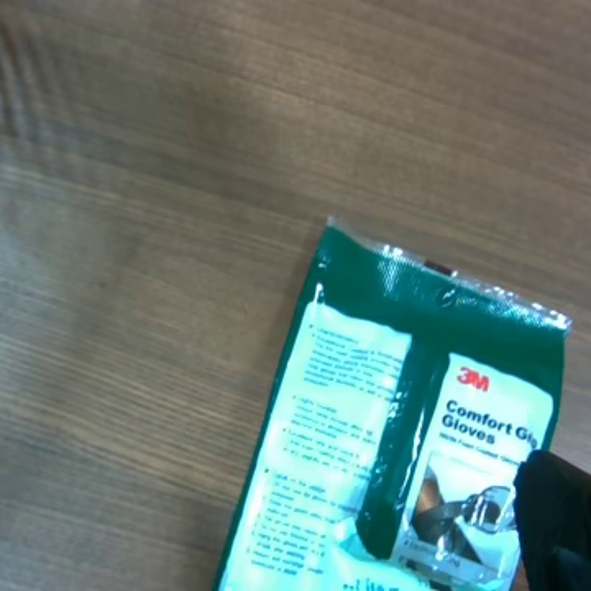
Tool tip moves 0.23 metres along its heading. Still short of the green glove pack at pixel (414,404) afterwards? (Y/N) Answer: N
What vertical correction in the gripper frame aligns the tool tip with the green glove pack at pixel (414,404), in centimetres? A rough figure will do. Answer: Down 8 centimetres
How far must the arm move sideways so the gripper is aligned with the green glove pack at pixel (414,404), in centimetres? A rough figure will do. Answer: Right 8 centimetres
